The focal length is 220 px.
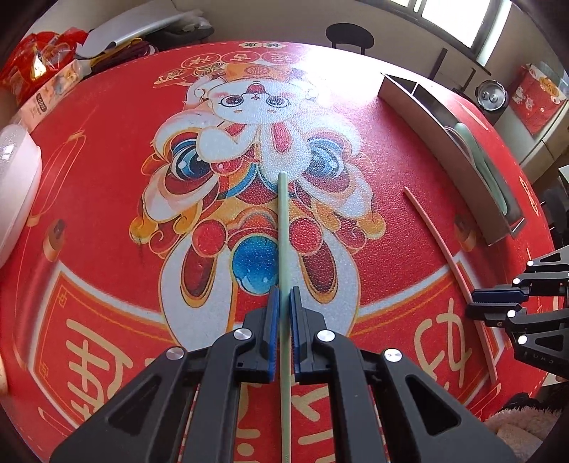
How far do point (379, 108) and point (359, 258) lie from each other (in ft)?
0.769

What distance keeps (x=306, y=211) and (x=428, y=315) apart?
0.411ft

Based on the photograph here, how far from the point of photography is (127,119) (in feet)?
0.642

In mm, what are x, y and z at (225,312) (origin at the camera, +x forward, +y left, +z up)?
(123, 34, -45)

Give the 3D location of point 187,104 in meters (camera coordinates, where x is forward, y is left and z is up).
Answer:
(0.209, 0.114, 0.157)

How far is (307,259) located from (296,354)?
77 mm

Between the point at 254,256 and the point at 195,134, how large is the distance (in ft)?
0.456

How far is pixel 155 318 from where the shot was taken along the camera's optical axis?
0.379 ft

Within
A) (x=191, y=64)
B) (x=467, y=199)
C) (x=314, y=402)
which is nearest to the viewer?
(x=314, y=402)

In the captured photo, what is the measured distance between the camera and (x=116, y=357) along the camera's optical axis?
0.099m

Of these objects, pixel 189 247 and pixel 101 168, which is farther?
pixel 101 168

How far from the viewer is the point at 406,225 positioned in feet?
0.540

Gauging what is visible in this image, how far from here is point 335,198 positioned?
167mm

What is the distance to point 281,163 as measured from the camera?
0.581 feet

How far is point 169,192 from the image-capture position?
0.509 ft

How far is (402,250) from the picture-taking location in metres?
0.154

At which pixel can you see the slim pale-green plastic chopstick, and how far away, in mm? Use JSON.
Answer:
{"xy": [283, 228], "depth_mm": 149}

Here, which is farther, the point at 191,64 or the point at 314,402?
the point at 191,64
